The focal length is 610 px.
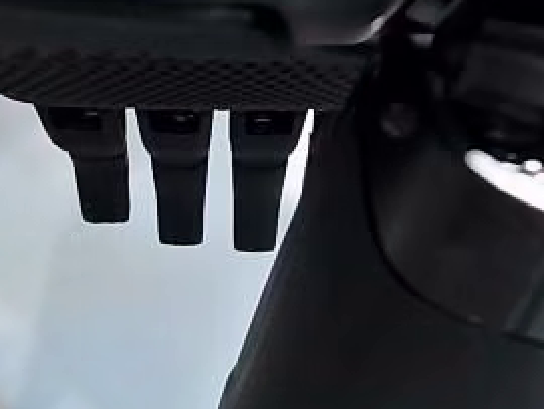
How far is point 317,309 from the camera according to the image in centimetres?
6.2

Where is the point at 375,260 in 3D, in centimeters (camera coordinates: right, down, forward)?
(1.0, 0.5, 5.7)

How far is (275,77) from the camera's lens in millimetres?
69

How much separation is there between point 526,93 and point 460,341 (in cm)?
2.3

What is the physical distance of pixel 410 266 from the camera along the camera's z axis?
5.6cm

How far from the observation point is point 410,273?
0.184ft

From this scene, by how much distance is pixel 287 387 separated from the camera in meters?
0.07

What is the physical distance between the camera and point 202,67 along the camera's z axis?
6.8cm

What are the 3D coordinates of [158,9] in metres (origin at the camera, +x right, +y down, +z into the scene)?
(-0.010, -0.017, 0.052)

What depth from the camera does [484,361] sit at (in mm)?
57

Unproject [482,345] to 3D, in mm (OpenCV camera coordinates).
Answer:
(19, 13, 56)

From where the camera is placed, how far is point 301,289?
6.3 cm

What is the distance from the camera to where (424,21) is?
55 mm
